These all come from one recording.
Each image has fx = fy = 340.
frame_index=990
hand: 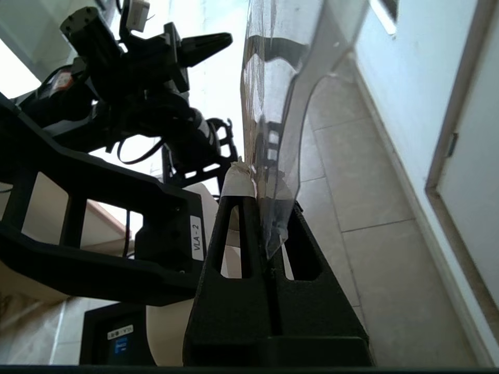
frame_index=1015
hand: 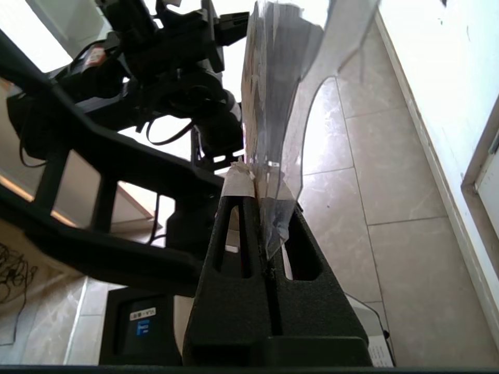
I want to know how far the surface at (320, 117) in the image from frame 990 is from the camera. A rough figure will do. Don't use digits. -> six feet
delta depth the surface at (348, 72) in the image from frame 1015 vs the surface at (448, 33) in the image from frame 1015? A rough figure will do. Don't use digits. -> three feet
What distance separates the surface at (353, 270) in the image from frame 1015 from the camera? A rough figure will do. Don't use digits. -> four feet
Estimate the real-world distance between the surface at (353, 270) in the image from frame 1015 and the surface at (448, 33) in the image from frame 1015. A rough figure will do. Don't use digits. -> three feet
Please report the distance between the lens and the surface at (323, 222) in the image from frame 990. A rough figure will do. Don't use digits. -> five feet
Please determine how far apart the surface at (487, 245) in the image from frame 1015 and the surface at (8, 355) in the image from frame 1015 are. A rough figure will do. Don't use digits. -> seven feet
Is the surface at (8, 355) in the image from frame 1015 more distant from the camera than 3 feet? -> yes
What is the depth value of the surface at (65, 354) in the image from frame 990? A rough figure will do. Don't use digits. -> five feet
